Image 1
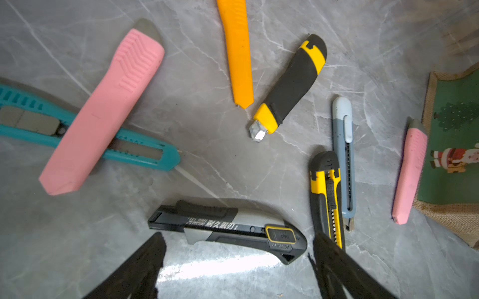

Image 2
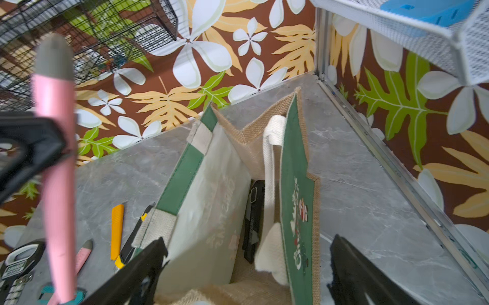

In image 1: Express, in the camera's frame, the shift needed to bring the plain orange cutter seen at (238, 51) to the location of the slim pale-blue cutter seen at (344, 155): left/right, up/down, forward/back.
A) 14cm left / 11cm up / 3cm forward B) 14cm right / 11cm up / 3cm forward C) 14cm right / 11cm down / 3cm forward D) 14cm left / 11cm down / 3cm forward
C

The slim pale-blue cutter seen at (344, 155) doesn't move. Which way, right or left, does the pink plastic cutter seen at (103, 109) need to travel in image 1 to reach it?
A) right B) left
A

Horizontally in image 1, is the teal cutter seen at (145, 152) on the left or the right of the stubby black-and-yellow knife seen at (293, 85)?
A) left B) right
A

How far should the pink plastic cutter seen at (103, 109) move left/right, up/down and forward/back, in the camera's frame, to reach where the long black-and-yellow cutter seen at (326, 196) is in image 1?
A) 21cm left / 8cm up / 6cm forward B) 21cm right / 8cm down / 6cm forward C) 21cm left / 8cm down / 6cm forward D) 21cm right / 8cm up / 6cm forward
B

